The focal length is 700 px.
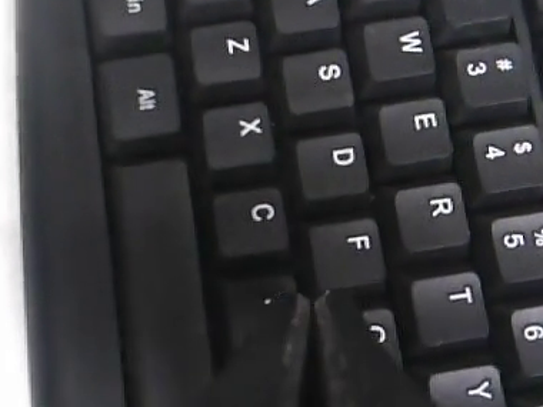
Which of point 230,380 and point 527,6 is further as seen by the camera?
point 527,6

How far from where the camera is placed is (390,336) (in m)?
0.14

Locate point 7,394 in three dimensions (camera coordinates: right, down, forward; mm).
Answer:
(-59, 43, 162)

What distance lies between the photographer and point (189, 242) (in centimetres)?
14.7

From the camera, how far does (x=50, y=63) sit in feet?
0.53

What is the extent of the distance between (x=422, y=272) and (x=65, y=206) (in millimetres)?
77

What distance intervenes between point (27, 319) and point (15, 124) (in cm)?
4.7

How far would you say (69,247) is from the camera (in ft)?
0.50

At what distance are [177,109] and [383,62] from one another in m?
0.05

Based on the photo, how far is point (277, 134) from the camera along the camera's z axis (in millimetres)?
152

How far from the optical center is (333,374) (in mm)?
88

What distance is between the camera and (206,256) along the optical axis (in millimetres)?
148

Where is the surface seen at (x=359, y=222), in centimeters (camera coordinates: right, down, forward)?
(1.8, 0.4, 14.7)

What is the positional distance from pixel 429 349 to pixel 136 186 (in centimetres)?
6.9

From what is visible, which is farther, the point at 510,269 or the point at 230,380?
the point at 510,269

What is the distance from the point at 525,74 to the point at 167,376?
0.326ft

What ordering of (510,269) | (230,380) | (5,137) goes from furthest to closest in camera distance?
1. (5,137)
2. (510,269)
3. (230,380)

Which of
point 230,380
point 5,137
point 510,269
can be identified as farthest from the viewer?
point 5,137

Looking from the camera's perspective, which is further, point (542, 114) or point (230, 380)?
point (542, 114)

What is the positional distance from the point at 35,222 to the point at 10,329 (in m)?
0.03

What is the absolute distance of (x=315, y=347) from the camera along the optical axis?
98 millimetres

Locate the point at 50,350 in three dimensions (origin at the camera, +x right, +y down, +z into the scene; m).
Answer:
(-0.046, 0.031, 0.152)

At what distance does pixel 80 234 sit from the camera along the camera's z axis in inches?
6.01
